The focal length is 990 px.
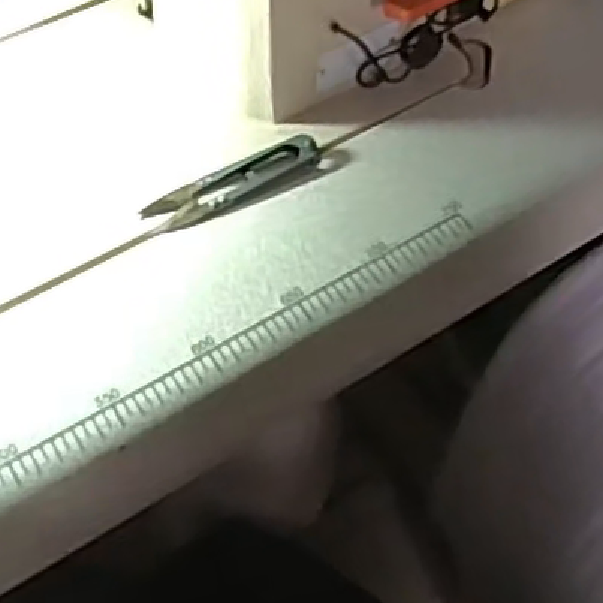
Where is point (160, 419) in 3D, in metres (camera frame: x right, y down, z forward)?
(-0.064, 0.053, 0.455)

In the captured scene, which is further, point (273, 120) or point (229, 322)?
point (273, 120)

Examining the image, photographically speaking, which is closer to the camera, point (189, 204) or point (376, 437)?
point (189, 204)

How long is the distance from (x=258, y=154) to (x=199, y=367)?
0.434ft

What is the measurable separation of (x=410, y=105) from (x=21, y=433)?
0.923ft

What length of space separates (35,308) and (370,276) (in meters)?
0.166

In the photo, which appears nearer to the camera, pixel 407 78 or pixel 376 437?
pixel 407 78

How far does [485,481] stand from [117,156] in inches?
13.86

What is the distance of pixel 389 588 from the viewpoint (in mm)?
1217

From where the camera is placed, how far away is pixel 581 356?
0.711 meters

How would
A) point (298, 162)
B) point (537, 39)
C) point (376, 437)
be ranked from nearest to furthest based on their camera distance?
point (298, 162) < point (537, 39) < point (376, 437)

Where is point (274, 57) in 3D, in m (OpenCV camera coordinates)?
(-0.014, -0.127, 0.509)

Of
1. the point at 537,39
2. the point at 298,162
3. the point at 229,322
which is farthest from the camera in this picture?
the point at 537,39

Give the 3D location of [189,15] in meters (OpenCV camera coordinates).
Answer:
(-0.067, -0.170, 0.576)

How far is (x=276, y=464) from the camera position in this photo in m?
0.688

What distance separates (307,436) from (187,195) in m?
0.237

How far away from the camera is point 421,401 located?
3.839 feet

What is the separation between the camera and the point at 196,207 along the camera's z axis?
51.5 centimetres

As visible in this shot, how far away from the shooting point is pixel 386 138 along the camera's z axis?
55.1 centimetres

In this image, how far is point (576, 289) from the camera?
0.730m

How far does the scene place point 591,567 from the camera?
2.180 feet

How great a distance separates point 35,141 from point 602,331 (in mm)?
411

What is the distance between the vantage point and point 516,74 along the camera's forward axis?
585mm
